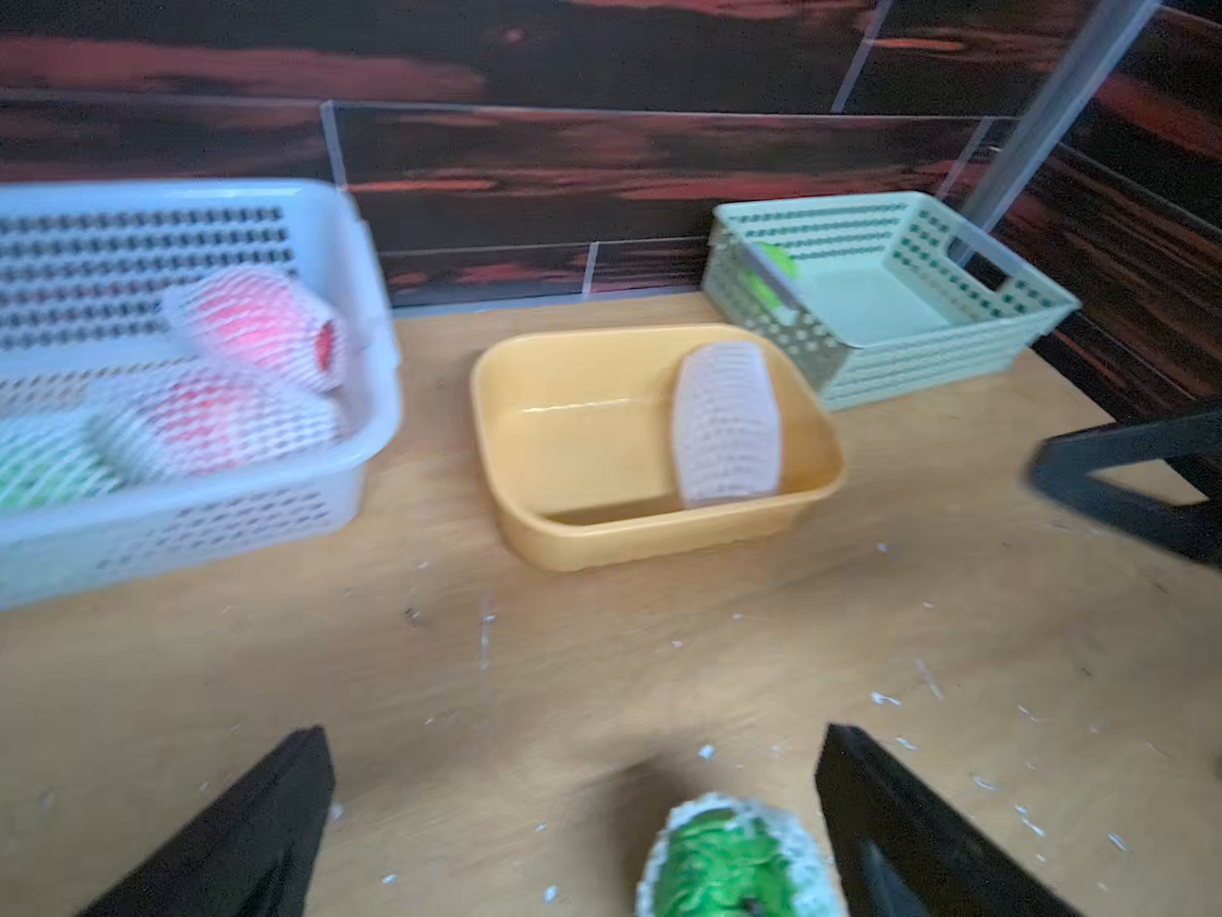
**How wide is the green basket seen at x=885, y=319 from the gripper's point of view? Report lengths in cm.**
About 31.5 cm, judging by the image.

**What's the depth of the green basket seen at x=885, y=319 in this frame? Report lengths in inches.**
Maybe 22.0 in.

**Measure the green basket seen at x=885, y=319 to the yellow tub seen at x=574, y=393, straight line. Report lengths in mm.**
It's about 385 mm.

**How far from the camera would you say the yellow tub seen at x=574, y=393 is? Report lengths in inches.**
I'd estimate 15.9 in.

